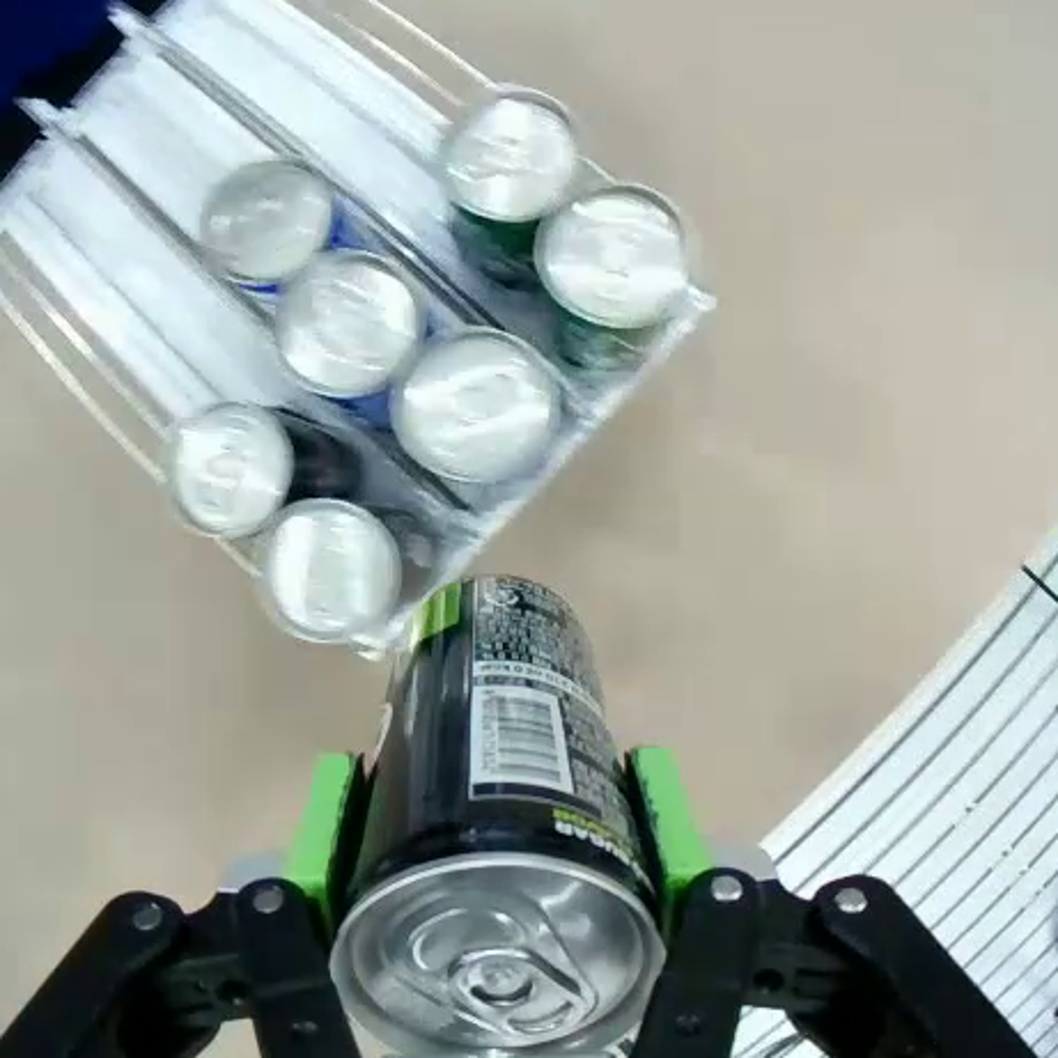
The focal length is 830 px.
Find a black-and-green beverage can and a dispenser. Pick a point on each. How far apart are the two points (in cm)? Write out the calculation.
Black-and-green beverage can: pixel (499, 864), depth: about 10.0 cm
Dispenser: pixel (150, 115), depth: about 42.0 cm
Gap in the image plane: about 35.8 cm
Depth gap = 42.0 - 10.0 = 32.0 cm
Straight-line distance = sqrt(gap in the image plane^2 + depth gap^2) = sqrt(35.8^2 + 32.0^2) = 48.0 cm
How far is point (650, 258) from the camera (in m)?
0.266
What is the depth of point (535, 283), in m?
0.338
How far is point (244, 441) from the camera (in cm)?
29.3
